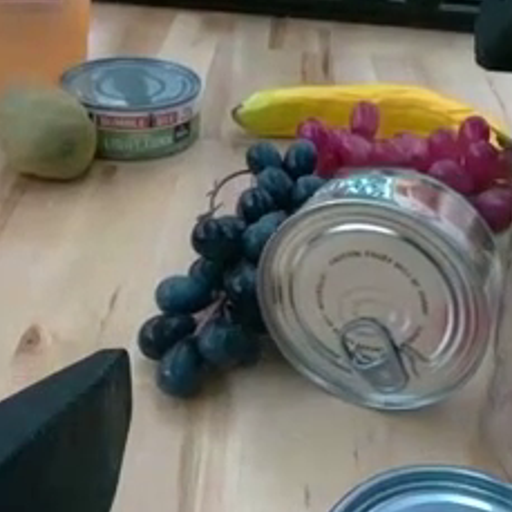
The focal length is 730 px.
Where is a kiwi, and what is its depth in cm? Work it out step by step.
Pixel: (41, 130)
Opposite edges: (41, 86), (41, 177)
Apparent size = 177 − 86 = 91 px
Physical size ≈ 5.0 cm
Distance = focal length × physical size / apparent size = 730 × 5.0 / 91 = 40.1 cm
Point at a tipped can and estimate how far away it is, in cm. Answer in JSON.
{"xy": [378, 287], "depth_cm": 24.9}
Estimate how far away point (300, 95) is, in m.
0.456
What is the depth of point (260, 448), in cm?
25.7
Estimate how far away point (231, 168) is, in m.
0.431
